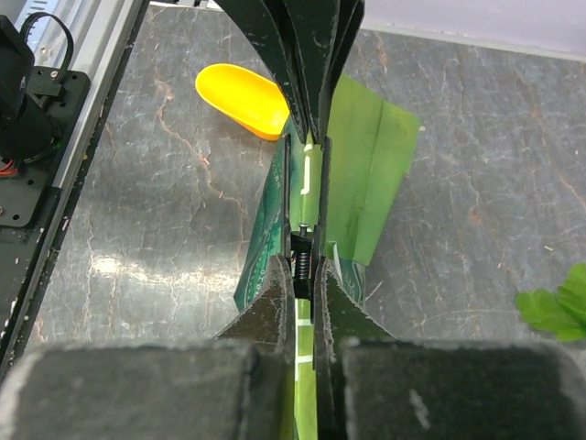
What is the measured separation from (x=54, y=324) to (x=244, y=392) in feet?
1.392

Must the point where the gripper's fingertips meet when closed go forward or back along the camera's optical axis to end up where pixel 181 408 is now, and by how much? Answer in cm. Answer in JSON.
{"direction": "back", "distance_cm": 11.8}

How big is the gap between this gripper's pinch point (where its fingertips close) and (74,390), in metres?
0.119

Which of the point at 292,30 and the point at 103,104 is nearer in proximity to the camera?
the point at 292,30

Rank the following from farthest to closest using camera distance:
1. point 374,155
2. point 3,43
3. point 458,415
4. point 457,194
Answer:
point 457,194 > point 3,43 > point 374,155 > point 458,415

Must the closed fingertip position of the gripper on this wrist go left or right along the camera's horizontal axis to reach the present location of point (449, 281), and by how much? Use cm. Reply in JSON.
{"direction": "right", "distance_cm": 16.1}

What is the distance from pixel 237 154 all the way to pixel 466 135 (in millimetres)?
282

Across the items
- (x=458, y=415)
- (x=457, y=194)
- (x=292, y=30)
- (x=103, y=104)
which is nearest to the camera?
(x=458, y=415)

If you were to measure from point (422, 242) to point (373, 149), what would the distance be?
183 mm

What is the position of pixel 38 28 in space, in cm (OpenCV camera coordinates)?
(-32.0, -24.2, 51.2)

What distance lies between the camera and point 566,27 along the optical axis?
566mm

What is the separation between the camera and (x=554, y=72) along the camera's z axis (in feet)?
1.710

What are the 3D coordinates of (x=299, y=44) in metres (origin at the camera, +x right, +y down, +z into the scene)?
(0.003, -0.073, 0.163)

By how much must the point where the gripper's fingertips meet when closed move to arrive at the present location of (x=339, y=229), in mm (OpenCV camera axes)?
(25, -12, 106)

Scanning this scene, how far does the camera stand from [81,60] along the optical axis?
1.633ft

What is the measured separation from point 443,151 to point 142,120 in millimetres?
361

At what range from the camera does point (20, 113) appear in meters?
0.386

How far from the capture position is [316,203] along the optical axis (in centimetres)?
15.8

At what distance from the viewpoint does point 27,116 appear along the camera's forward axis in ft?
1.306

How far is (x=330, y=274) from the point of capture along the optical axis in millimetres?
123

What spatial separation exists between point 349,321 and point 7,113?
1.288ft

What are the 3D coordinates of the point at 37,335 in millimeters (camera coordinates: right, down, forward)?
(-241, 110, 383)

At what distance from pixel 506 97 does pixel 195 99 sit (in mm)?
400

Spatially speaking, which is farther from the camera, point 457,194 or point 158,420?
point 457,194

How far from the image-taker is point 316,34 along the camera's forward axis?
0.515 feet

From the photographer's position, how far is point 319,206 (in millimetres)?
159

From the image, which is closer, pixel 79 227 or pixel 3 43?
pixel 3 43
